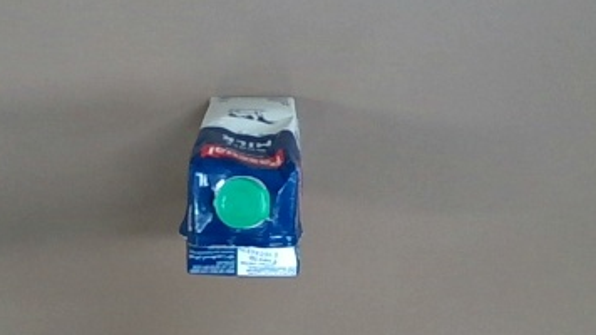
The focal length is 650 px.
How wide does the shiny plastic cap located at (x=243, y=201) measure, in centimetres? 3.5 centimeters.
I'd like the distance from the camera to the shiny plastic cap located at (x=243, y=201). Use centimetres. 39.6 centimeters.
